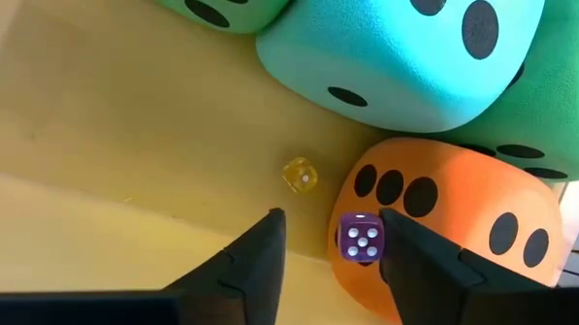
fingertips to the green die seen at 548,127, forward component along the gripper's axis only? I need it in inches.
Approximately 0.8 inches.
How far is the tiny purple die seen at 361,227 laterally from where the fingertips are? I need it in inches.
0.2 inches right.
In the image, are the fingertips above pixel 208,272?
Yes.
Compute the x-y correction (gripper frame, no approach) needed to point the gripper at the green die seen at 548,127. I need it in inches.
3.1 inches right, then 1.2 inches up.
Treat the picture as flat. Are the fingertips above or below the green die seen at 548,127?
Below.
